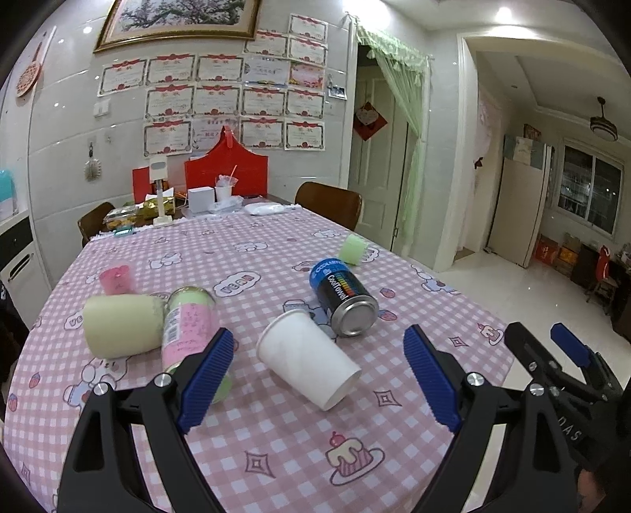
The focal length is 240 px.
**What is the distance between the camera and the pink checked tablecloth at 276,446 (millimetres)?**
The pink checked tablecloth at 276,446 has a depth from the camera of 166 millimetres.

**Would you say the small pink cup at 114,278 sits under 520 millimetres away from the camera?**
Yes

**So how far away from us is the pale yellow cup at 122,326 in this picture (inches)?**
From the viewpoint of this photo, the pale yellow cup at 122,326 is 8 inches away.

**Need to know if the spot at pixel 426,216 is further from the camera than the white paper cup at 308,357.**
Yes

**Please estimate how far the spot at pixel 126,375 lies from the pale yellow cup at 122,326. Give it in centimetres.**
Measured point to point, the spot at pixel 126,375 and the pale yellow cup at 122,326 are 6 centimetres apart.

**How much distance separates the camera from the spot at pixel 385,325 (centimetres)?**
The spot at pixel 385,325 lies at roughly 33 centimetres from the camera.

